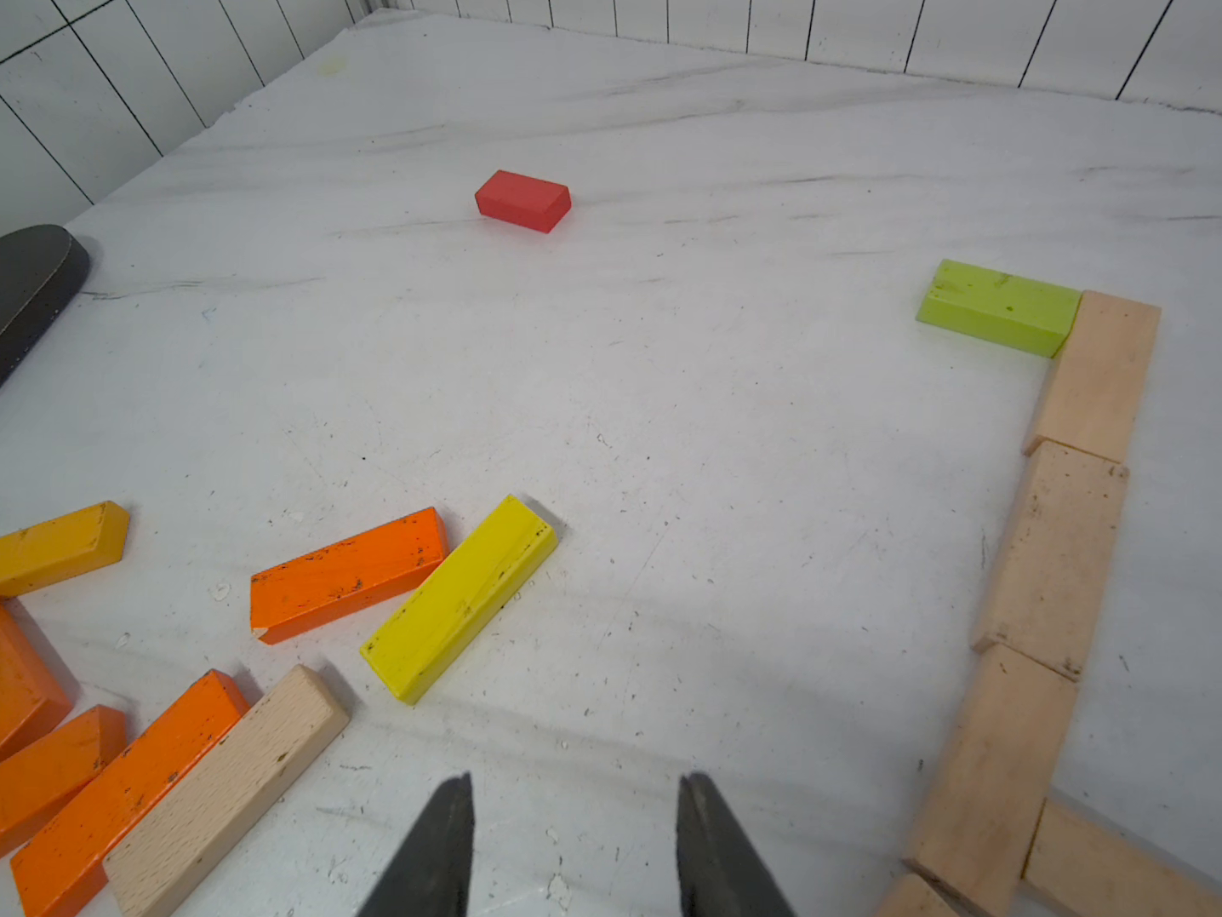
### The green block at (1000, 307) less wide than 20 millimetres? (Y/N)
N

